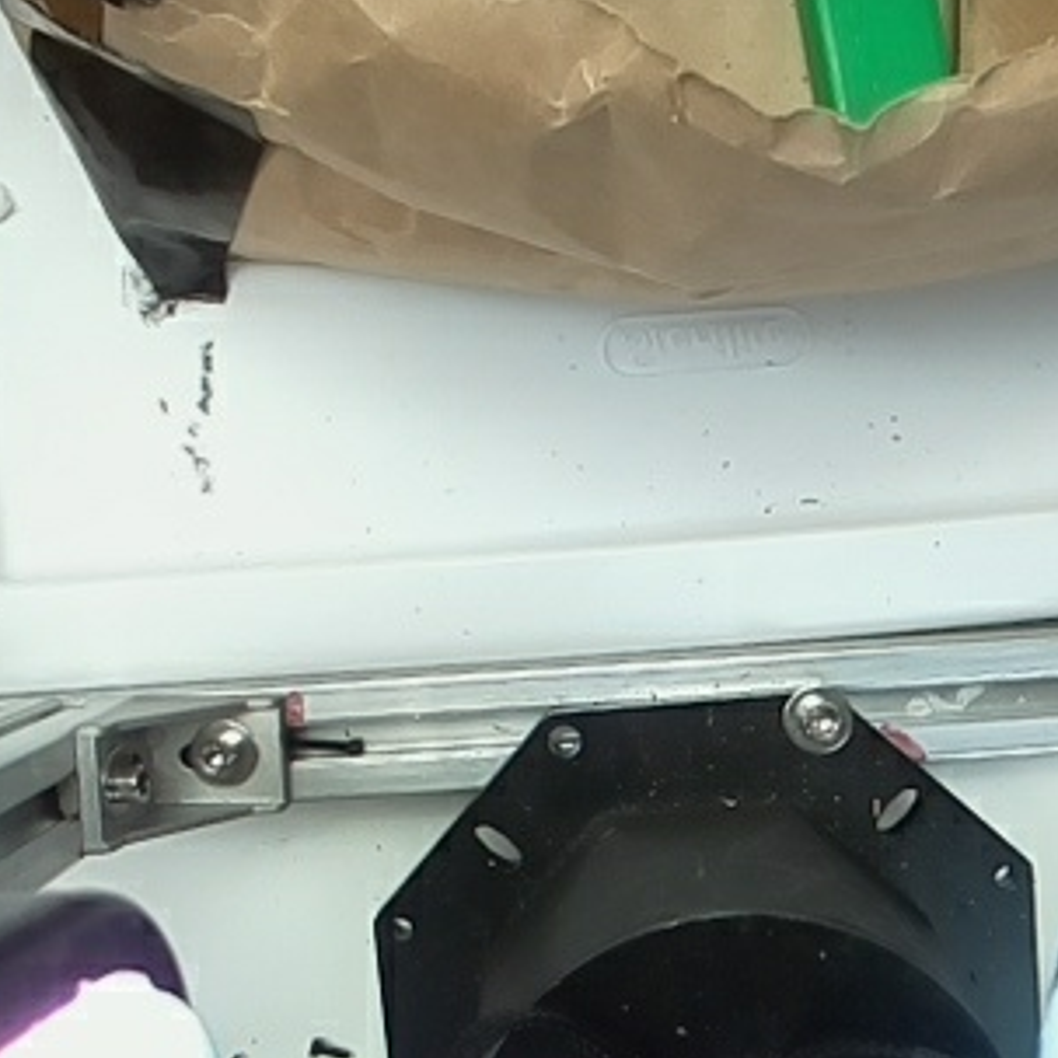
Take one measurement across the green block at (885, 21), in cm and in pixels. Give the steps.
True span ≈ 3.1 cm
Edges: (806, 39), (939, 10)
Apparent span = √((939 - 806)² + (39 - 10)²) = 136 px
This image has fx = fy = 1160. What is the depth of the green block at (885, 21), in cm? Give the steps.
Depth = focal length × true span / apparent span = 1160 × 3.1 / 136 = 26.4 cm
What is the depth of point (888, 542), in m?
0.28
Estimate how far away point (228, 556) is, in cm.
28.6
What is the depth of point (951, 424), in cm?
27.8
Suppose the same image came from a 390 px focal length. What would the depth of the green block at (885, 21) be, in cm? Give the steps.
Depth = focal length × true span / apparent span = 390 × 3.1 / 136 = 8.9 cm
